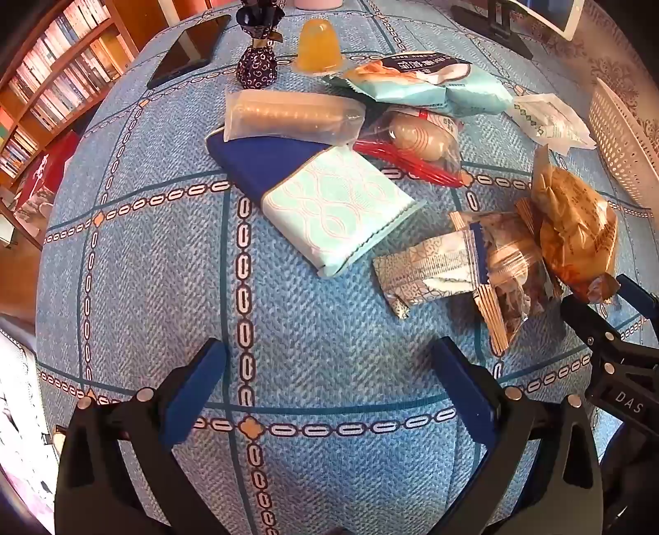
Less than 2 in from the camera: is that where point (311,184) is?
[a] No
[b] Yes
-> a
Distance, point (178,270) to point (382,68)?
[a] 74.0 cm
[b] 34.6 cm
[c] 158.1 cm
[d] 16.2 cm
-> d
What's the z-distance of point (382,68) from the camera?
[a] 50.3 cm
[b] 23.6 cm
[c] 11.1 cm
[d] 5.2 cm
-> c
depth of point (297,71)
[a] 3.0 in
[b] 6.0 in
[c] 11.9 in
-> b
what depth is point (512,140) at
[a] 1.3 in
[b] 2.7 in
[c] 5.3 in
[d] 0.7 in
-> c
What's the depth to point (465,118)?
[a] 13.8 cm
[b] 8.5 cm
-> a
